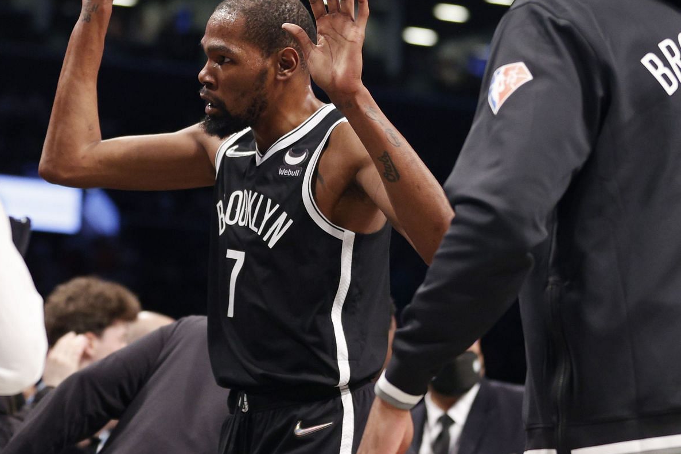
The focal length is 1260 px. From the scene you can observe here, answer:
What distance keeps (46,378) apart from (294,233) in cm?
251

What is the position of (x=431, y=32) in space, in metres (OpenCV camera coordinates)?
(1.64, -3.52, 22.83)

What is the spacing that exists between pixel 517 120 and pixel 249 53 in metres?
1.45

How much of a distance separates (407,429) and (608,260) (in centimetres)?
55

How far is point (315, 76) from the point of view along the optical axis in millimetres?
3249

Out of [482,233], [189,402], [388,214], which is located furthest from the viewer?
[189,402]

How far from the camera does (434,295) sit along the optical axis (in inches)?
96.0

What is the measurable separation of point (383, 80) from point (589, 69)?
57.4 ft

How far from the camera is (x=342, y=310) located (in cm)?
344

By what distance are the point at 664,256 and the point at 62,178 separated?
2026 millimetres

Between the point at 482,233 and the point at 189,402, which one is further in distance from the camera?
the point at 189,402

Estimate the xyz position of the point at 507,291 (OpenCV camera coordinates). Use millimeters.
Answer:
(318, 123, 2440)

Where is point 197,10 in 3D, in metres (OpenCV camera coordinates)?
(-2.40, -3.62, 20.95)

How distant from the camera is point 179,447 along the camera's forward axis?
387 cm

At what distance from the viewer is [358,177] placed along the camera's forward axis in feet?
11.3

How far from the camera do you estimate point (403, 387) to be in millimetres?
2560

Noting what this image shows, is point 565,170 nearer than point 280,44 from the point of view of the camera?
Yes

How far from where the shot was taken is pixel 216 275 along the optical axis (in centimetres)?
361

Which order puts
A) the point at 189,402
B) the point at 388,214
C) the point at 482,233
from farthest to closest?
the point at 189,402 → the point at 388,214 → the point at 482,233

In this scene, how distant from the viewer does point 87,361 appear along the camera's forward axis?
5644 millimetres

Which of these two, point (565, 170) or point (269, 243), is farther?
point (269, 243)

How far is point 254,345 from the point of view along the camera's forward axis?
136 inches

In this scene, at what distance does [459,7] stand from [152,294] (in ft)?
25.7
